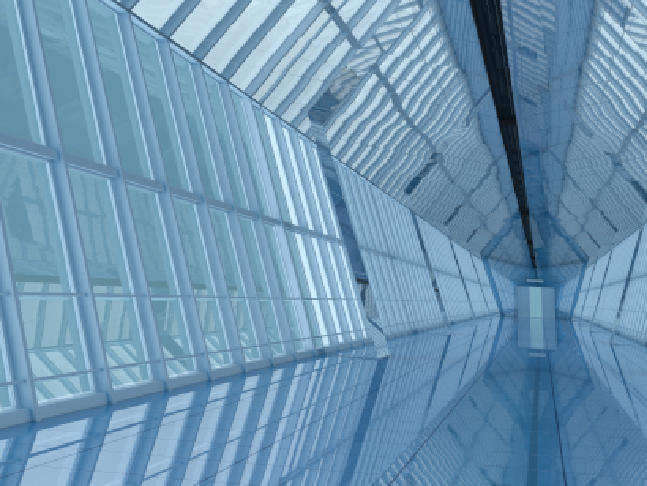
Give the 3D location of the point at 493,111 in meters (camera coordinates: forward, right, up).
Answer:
(19.10, 2.35, 1.83)

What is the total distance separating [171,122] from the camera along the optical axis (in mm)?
33388

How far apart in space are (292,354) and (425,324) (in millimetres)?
21618

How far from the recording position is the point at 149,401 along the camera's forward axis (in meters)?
13.4

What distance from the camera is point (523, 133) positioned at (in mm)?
21616

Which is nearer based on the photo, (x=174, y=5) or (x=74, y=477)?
(x=74, y=477)

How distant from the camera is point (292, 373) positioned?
1928cm

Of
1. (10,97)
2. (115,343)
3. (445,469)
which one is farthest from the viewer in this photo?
(10,97)

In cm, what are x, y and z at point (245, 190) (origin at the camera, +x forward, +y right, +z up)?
(2290, -129, 87)

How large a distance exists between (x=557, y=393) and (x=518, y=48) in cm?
559

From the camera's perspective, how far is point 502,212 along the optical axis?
141 feet

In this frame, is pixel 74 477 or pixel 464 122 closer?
pixel 74 477

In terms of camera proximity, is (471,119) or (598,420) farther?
(471,119)

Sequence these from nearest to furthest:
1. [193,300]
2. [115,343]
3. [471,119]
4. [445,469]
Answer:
1. [445,469]
2. [193,300]
3. [471,119]
4. [115,343]

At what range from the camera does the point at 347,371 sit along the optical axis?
20.4 m

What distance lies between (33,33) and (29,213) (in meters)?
17.6

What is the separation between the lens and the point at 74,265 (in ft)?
42.7

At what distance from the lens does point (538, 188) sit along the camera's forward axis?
32874 mm

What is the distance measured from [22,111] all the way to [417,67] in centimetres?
1759

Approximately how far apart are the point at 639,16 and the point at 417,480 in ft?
20.8

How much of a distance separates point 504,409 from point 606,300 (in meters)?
48.1

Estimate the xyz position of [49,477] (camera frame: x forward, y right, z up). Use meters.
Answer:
(8.02, -1.55, -1.28)

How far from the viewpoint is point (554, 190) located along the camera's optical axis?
34053 millimetres
